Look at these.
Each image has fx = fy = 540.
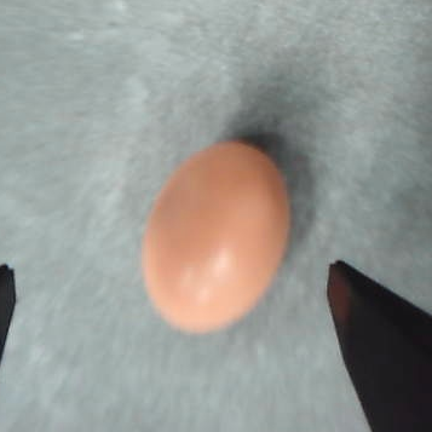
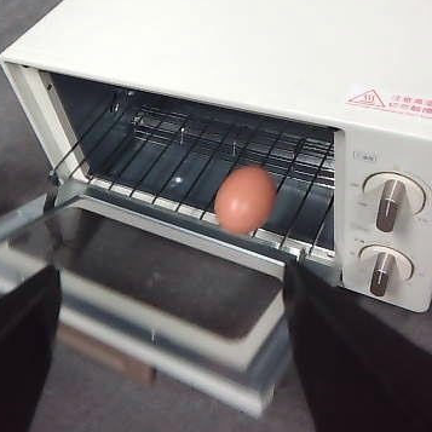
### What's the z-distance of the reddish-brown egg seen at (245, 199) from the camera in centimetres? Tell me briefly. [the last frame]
42.8 cm, roughly.

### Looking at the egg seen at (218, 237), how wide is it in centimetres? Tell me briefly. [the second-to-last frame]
Looks like 4.3 cm.

